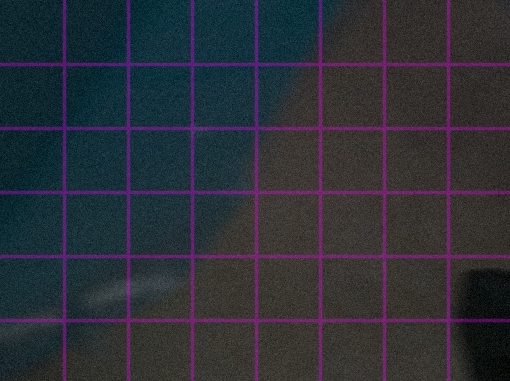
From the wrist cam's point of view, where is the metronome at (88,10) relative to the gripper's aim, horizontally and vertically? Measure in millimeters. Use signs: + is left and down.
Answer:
[21, -49]
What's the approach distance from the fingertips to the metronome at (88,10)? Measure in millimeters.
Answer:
13
